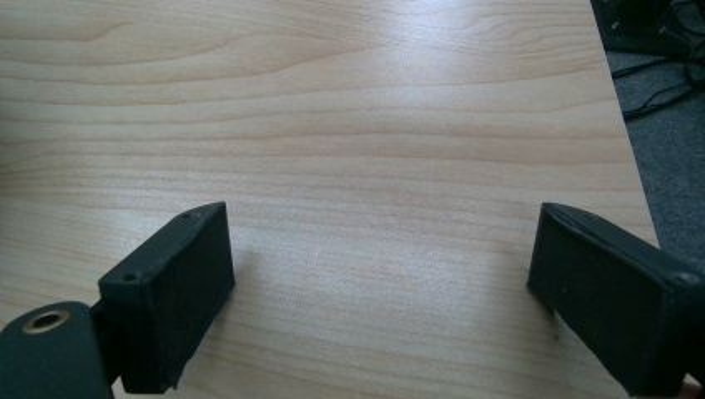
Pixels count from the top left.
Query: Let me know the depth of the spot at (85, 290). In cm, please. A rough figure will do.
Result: 10 centimetres
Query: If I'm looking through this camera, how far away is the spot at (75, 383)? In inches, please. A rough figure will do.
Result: 2 inches
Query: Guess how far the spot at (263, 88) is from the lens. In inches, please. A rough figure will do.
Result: 5 inches
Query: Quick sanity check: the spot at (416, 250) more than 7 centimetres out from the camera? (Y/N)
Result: Y
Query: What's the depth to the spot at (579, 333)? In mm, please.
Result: 73 millimetres
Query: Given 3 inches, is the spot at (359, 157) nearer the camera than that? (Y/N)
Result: N
